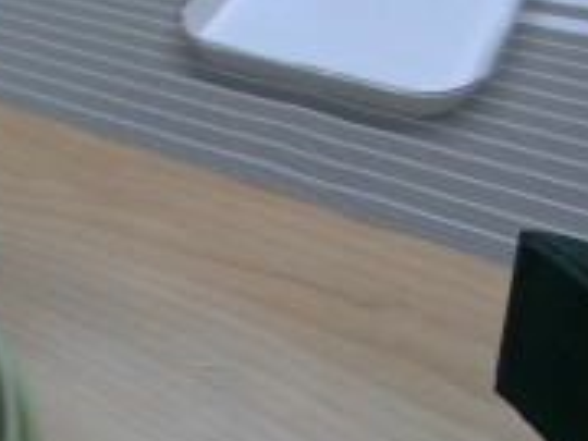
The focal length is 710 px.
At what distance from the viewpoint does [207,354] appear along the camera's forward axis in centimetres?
25.0

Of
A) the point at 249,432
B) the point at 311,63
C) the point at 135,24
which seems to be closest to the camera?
the point at 249,432

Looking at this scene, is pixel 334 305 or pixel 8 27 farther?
pixel 8 27

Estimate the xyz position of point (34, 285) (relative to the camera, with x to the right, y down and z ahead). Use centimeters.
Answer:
(-10.2, 2.6, 26.7)

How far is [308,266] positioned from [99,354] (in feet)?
0.28

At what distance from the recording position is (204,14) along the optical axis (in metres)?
0.37

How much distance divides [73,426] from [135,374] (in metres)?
0.03

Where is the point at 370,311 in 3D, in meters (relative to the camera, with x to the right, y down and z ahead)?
(0.026, 0.033, 0.263)

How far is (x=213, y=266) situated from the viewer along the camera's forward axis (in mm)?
274

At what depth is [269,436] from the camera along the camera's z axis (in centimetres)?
23.1

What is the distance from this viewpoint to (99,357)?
0.811ft

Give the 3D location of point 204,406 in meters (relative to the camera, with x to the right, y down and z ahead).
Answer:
(-0.031, 0.063, 0.237)

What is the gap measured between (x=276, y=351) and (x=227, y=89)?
0.471ft

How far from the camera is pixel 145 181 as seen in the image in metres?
0.30

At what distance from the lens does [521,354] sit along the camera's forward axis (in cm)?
9.5

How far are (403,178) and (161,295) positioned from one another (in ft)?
0.37

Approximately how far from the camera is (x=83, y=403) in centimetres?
23.6

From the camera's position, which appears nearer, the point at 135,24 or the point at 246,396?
the point at 246,396

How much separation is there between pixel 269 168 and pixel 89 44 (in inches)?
5.29

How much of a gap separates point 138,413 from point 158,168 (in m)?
0.12

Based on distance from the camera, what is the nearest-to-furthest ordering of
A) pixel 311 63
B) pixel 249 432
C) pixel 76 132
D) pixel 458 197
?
1. pixel 249 432
2. pixel 458 197
3. pixel 76 132
4. pixel 311 63

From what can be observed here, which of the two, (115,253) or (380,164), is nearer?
(115,253)

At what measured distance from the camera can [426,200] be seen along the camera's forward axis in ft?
0.97
